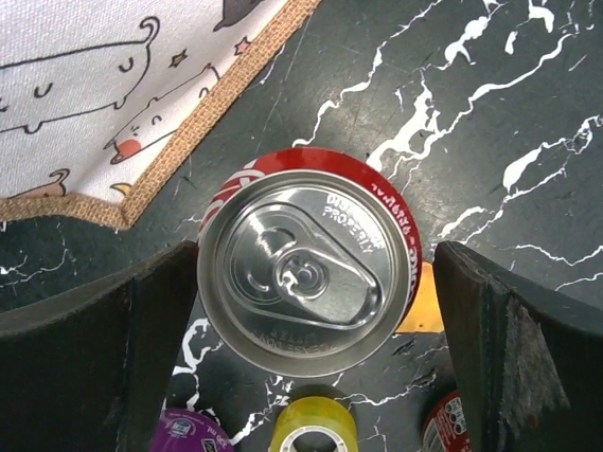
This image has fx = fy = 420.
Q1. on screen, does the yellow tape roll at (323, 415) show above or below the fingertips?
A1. Below.

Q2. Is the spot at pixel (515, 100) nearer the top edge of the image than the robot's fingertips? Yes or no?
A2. Yes.

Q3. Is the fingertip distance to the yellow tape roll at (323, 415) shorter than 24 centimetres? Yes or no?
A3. Yes.

